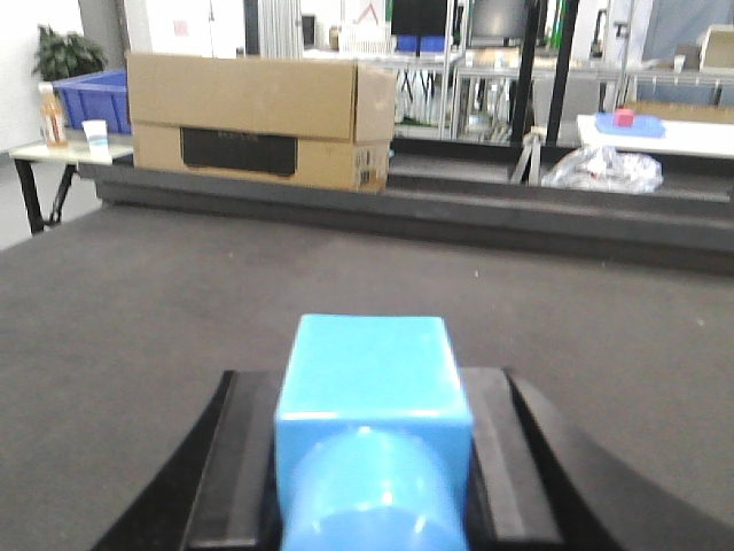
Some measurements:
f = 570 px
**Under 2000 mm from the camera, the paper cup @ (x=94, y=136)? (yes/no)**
Yes

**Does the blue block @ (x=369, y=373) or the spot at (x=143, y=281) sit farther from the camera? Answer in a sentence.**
Checking the blue block @ (x=369, y=373) against the spot at (x=143, y=281), the farther from the camera turns out to be the spot at (x=143, y=281).

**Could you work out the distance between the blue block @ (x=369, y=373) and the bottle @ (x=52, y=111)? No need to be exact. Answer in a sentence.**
The blue block @ (x=369, y=373) and the bottle @ (x=52, y=111) sit about 1876 mm from each other.

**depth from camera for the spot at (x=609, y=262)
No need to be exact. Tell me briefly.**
The spot at (x=609, y=262) sits 906 mm from the camera.

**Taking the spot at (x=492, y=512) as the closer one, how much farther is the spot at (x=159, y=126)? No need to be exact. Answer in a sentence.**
From the camera, the spot at (x=159, y=126) is more distant than the spot at (x=492, y=512) by 1007 mm.

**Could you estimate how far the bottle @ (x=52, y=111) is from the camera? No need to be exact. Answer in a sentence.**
From the viewpoint of this photo, the bottle @ (x=52, y=111) is 1674 mm away.

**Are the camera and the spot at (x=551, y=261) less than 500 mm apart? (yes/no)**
No

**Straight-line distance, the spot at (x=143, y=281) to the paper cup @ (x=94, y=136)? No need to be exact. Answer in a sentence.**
A straight line from the spot at (x=143, y=281) to the paper cup @ (x=94, y=136) would be 1011 mm long.

